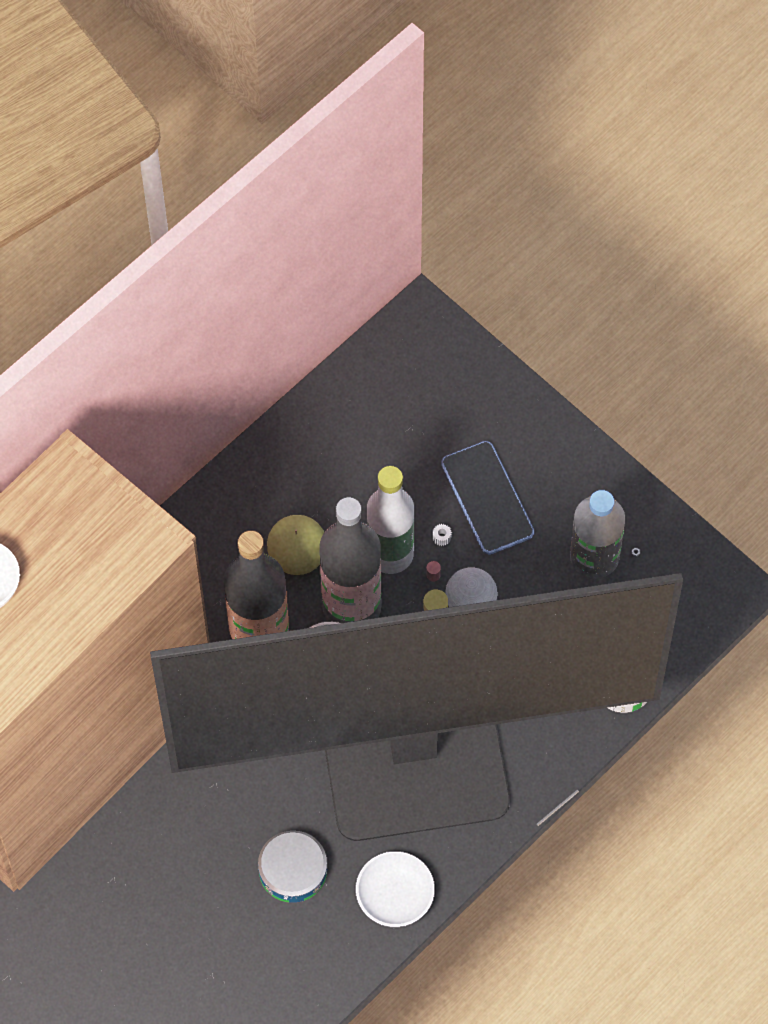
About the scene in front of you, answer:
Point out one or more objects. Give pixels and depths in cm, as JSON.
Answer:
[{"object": "bottle", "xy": [255, 591], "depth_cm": 405.0}, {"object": "monitor", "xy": [416, 695], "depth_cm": 393.9}]

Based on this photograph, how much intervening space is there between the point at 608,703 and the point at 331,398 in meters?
0.615

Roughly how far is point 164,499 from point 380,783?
19.70 inches

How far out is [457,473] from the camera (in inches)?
170.91

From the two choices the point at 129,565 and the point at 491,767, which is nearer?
the point at 129,565

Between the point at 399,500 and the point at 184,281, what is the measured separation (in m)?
0.415

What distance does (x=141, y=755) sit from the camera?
4152 millimetres

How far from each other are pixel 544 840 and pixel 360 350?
833mm

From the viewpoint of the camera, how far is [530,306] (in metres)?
5.171

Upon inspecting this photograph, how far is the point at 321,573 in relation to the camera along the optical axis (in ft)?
13.611

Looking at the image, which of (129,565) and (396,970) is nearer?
(129,565)

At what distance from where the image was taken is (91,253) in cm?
521.3

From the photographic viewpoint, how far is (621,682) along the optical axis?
13.147ft

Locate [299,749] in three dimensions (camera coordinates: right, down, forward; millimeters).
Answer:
(-103, 290, 4041)

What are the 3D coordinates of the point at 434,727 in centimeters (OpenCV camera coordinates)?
(6.2, 26.3, 404.6)

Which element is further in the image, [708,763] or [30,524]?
[708,763]

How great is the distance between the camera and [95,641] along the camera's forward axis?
12.302 ft

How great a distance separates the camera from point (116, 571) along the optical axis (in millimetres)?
3779
